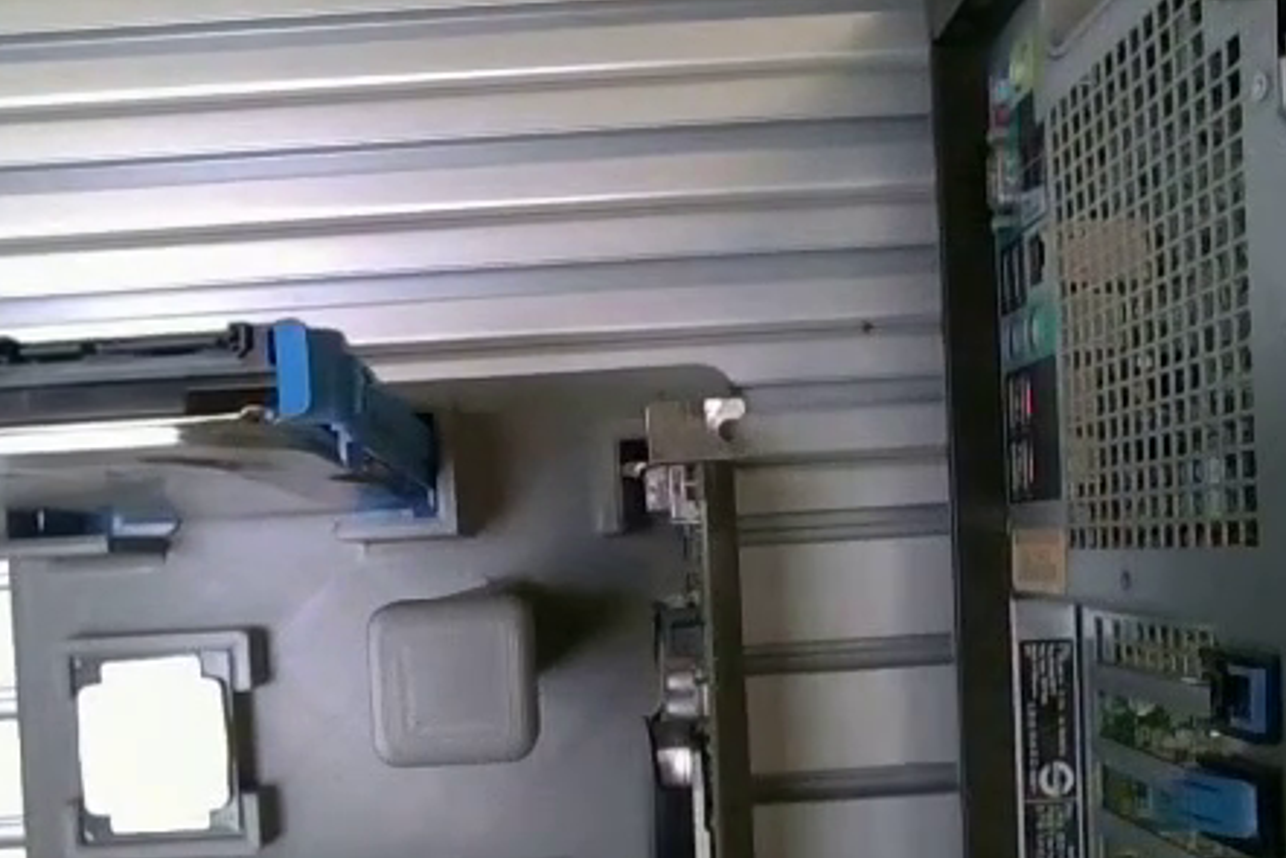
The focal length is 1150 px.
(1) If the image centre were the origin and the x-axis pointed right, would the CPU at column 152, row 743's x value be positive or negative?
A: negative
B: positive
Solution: A
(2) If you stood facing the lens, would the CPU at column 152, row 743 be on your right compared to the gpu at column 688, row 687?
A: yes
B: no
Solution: A
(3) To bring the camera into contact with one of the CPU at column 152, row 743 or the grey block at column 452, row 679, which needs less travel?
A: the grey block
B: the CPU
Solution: A
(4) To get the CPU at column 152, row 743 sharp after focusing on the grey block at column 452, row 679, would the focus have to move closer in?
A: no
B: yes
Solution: A
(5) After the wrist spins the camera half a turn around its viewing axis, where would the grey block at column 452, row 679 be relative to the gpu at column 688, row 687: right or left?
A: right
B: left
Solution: A
